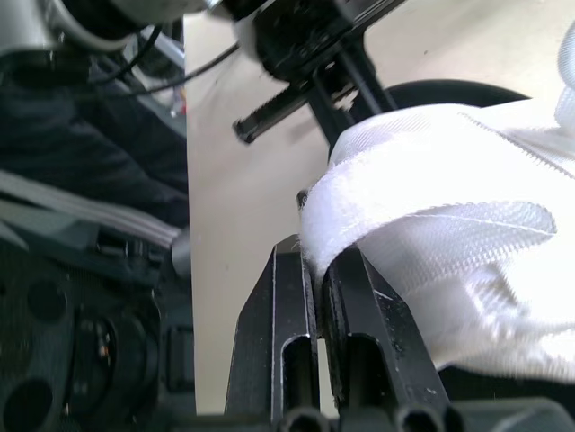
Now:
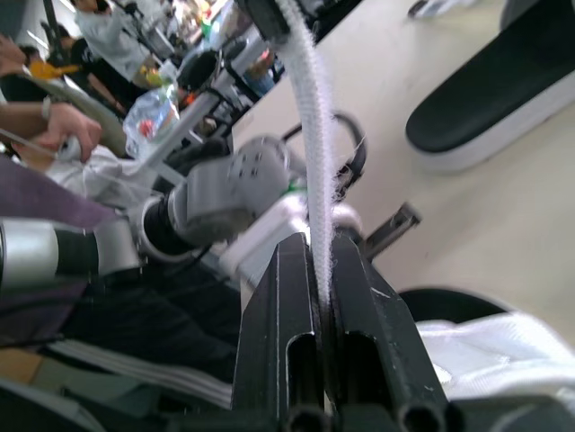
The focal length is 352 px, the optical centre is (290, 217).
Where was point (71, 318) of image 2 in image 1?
out of view
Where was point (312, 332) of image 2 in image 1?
on the gripper
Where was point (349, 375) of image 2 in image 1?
on the gripper
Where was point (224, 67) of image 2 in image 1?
out of view
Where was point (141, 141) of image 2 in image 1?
out of view
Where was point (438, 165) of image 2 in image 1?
out of view
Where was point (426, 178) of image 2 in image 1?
out of view
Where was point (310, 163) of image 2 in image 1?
moved
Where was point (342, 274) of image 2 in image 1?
on the gripper
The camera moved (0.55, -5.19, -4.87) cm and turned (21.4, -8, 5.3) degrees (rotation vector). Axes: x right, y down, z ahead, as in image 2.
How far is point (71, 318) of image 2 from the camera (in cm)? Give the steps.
Same point in image 1: out of view, so can't triangulate
Estimated depth ≈ 64.8 cm
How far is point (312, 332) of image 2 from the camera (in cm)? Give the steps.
Same point in image 1: it moves with the camera, so can't triangulate
Estimated depth ≈ 6.0 cm
